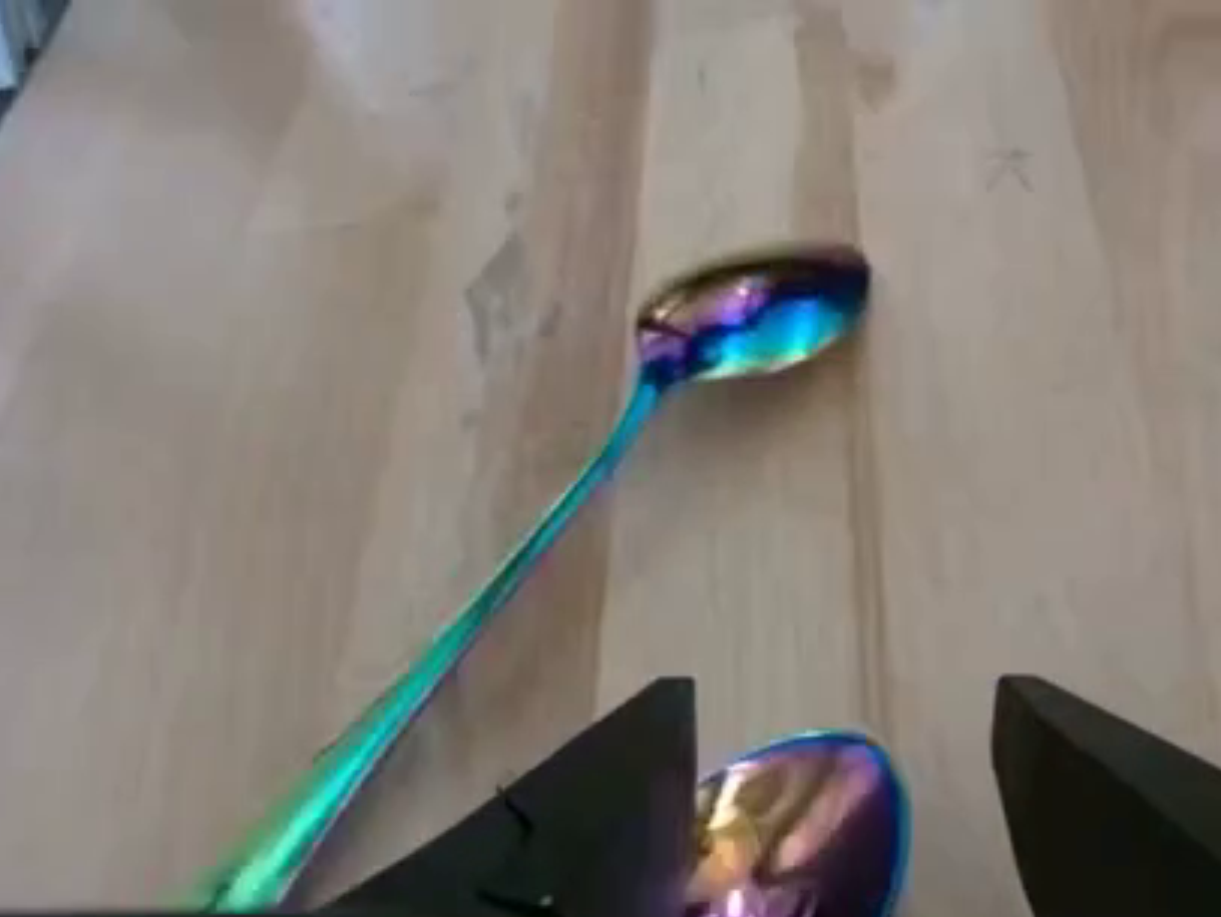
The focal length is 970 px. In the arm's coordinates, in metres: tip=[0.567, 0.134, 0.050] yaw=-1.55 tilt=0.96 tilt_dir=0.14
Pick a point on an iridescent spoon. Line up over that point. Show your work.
Iridescent spoon: pixel (792, 876)
Going straight down, the gripper lands at: (866, 821)
Error right in the picture ≈ -0.008 m
Error up in the picture ≈ -0.013 m
Picture right, in the arm's axes = (cos(yaw), sin(yaw)) = (cos(-1.55), sin(-1.55)) = (0.021, -1.000)
Picture up, in the arm's axes = (-sin(yaw), cos(yaw)) = (1.000, 0.021)
Move = error right * picture right + error up * picture up = -0.008 * (0.021, -1.000) + (-0.013) * (1.000, 0.021) = (-0.013, 0.008) m
Target = tip + move = (0.567, 0.134) + (-0.013, 0.008) = (0.554, 0.142) m
Length of the move = sqrt((-0.013)^2 + 0.008^2) = 0.015 m
Lined up before moving (within 0.02 m)? 0.015 < 0.02, so yes
